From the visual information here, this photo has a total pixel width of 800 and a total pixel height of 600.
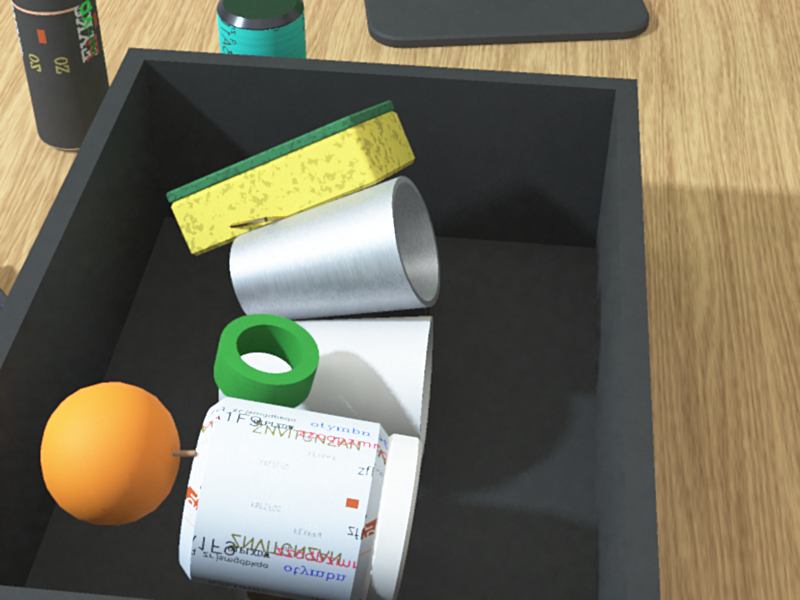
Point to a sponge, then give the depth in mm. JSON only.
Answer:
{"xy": [292, 177], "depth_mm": 705}

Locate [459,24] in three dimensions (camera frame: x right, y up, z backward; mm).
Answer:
(46, 212, -1051)

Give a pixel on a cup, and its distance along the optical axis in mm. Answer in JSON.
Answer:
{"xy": [341, 257], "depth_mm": 672}

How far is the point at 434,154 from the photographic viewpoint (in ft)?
2.71

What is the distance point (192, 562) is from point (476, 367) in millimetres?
249

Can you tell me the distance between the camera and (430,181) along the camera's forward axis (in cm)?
83.9

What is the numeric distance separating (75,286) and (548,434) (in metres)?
0.26

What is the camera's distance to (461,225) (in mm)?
859

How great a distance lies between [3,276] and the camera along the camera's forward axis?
0.84m

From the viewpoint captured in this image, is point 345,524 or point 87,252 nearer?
point 345,524

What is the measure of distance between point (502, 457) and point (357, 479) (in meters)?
0.17

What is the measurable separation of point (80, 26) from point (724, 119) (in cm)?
44.9

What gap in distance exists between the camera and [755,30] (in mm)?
1067

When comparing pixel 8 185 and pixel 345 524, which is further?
pixel 8 185

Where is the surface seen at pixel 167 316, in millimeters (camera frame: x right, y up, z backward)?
(-137, -10, -809)

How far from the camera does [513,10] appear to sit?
3.502ft

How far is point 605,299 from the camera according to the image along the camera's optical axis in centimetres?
74.2

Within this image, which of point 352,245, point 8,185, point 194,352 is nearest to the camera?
point 352,245

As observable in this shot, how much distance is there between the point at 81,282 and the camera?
0.71m
